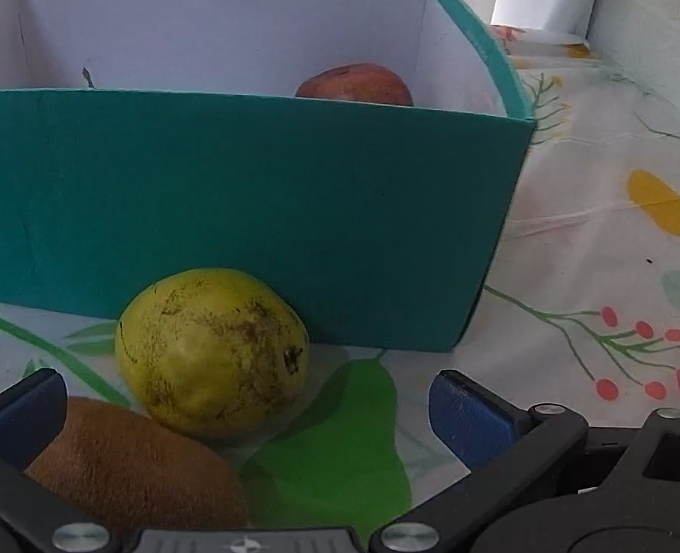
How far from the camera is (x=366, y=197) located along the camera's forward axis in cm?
17.7

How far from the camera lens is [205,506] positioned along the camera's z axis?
14.3 cm

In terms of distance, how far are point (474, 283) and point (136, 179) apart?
12.7 cm

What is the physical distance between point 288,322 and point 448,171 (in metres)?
0.069

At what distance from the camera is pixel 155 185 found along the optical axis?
0.565ft

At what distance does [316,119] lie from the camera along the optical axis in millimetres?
157

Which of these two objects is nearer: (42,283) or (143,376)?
(143,376)

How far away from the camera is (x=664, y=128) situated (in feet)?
1.437

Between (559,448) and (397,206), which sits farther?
(397,206)

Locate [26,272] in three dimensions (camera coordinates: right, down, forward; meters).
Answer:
(-0.127, -0.001, 0.202)

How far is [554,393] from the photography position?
8.87 inches

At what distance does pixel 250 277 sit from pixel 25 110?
0.093 metres

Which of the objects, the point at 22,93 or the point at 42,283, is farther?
the point at 42,283

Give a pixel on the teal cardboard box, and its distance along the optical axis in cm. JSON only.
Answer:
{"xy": [163, 218], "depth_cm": 18.2}

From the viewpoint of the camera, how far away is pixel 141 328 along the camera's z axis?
0.166 meters

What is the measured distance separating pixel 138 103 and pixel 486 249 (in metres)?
0.126

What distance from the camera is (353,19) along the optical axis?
0.327 m

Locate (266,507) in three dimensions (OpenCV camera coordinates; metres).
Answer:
(-0.022, 0.078, 0.175)
